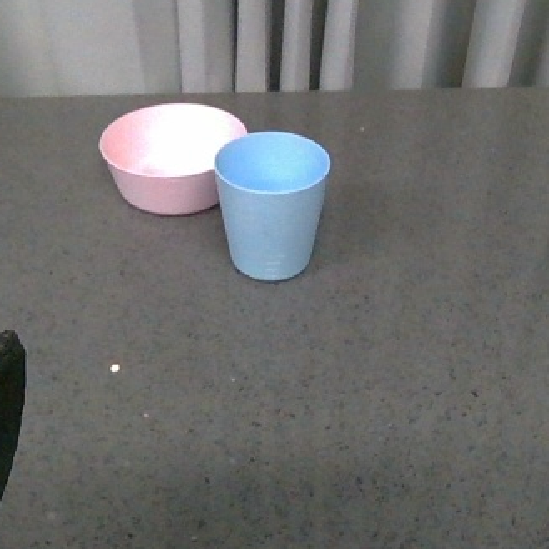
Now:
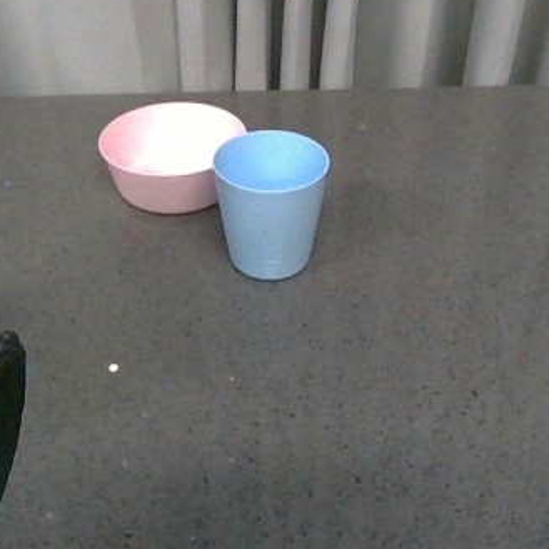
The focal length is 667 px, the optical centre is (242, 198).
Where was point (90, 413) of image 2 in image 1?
[92, 413]
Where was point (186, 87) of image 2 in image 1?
[186, 88]
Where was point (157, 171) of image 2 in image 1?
[158, 172]
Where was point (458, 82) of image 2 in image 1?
[457, 84]
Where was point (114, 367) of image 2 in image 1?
[115, 368]
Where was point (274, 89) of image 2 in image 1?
[274, 90]
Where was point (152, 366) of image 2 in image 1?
[153, 366]
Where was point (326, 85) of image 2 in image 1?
[326, 87]
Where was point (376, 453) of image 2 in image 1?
[377, 453]
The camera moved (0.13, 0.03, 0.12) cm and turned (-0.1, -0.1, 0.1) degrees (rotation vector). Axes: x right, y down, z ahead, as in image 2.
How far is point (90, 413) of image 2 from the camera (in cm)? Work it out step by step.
Same point in image 1: (92, 413)
Lens distortion: small
With the camera's turn undone = (92, 413) rotated by (0.1, 0.1, -0.1) degrees = (94, 412)
Disparity in x = 94 − 90 = 4 px, too small to triangulate
Estimated depth ≈ 36.6 cm
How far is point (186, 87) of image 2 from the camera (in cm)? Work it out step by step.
Same point in image 1: (186, 88)
Lens distortion: small
With the camera's turn undone = (186, 88) rotated by (0.1, 0.1, -0.1) degrees = (187, 87)
Disparity in x = 187 − 186 = 1 px, too small to triangulate
Estimated depth ≈ 71.3 cm
